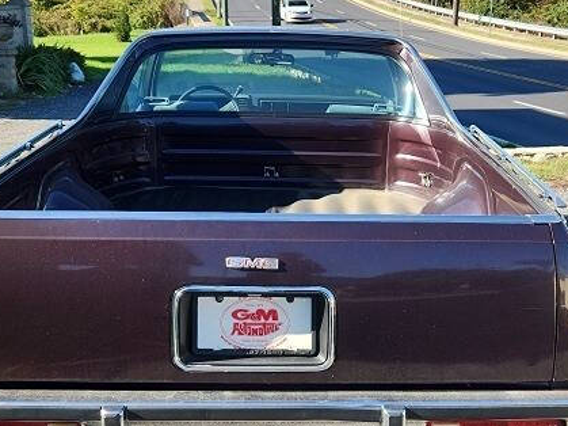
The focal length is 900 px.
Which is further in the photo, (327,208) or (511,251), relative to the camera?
(327,208)

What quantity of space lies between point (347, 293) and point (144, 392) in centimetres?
69

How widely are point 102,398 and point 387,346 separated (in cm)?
87

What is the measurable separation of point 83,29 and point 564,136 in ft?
102

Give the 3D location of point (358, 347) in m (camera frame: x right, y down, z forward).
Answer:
(0.23, 0.41, 2.69)

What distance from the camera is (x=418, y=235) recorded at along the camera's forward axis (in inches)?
106

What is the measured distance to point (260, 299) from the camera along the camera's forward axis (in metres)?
2.71

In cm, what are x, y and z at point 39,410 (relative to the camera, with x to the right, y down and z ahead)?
(-72, 58, 262)

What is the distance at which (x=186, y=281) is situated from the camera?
2669 millimetres

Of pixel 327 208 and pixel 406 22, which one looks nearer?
pixel 327 208

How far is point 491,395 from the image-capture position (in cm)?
268

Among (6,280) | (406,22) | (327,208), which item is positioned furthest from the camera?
(406,22)

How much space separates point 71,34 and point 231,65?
3743cm

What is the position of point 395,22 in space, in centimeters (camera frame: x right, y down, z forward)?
(648, -1098, 5302)

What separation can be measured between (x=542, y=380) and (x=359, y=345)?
58 centimetres

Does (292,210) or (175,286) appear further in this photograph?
(292,210)

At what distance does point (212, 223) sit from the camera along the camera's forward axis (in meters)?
2.71

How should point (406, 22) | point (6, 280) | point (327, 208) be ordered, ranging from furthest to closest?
point (406, 22), point (327, 208), point (6, 280)

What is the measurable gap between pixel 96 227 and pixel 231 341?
20.9 inches

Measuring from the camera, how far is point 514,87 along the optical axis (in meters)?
22.7

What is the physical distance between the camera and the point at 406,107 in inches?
193

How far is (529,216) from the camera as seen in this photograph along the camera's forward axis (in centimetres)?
279

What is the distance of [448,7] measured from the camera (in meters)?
61.1
